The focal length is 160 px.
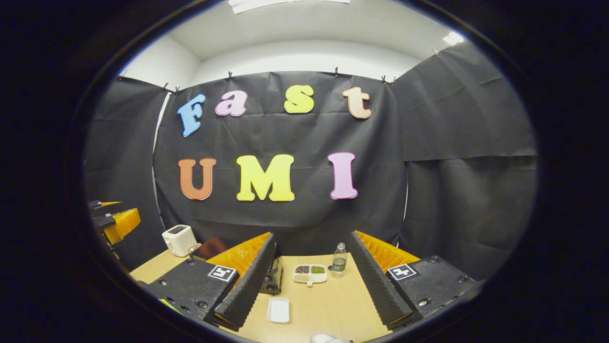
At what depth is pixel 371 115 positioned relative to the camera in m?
0.871

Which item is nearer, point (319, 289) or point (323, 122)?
point (319, 289)

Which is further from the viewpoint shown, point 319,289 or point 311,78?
point 311,78

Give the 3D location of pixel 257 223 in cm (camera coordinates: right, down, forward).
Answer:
(-29.2, 32.6, 83.9)

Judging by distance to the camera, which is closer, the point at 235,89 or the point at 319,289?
the point at 319,289

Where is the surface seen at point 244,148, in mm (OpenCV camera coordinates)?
(-375, -178, 872)

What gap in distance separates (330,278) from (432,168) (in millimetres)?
781

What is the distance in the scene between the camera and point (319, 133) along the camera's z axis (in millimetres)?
871

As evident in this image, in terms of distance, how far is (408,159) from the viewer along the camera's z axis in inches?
30.66

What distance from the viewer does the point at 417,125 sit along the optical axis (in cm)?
67.8

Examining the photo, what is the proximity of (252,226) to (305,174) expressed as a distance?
477mm

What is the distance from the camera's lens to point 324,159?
34.06 inches

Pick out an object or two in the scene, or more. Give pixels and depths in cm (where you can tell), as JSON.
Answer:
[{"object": "white toaster", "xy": [179, 240]}, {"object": "black electric oven", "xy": [272, 279], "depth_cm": 40.9}, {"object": "light wooden desk", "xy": [328, 305]}, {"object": "clear plastic bottle", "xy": [338, 260]}, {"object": "flat white rectangular tray", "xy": [278, 310]}]

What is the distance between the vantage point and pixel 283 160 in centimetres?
87.2

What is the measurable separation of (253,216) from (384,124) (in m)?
1.056

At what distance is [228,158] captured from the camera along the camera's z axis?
862 mm

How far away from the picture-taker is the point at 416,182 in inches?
28.26

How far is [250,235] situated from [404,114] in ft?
4.333
